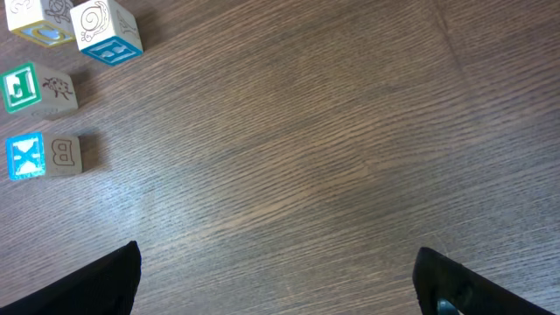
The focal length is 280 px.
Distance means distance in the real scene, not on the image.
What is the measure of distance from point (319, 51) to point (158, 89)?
12.2 centimetres

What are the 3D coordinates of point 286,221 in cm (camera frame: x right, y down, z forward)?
(0.6, 4.4, 19.3)

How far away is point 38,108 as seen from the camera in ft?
0.662

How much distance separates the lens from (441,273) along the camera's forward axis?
80 mm

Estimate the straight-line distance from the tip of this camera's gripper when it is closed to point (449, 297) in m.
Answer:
0.050

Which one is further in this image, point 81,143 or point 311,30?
point 81,143

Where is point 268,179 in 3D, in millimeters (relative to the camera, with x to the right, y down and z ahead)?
(-6, 16, 196)

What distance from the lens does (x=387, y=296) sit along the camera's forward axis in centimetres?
18.0

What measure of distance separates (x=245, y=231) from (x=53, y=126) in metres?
0.176

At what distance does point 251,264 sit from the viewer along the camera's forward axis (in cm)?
19.5

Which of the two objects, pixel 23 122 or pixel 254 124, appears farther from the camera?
pixel 23 122

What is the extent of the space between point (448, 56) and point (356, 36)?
0.060m

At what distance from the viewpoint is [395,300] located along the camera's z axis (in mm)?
179

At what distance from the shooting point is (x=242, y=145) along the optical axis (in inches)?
7.88

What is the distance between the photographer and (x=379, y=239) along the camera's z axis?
0.183m

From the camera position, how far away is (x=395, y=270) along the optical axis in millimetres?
180

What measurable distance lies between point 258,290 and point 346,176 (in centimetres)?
9.8

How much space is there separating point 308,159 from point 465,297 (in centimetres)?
12.9

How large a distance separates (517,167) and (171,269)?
237 millimetres

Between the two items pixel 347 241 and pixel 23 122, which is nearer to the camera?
pixel 347 241

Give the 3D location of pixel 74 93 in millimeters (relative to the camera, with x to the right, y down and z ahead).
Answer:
(-160, -50, 222)

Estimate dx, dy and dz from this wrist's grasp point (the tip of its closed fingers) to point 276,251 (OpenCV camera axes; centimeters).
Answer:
(0.0, 3.0, 9.8)

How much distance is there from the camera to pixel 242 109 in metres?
0.202

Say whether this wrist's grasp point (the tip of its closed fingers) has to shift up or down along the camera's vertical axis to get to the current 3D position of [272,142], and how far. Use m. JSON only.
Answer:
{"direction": "up", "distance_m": 0.045}

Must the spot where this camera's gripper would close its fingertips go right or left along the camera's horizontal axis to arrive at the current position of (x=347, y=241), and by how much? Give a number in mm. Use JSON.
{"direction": "right", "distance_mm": 46}
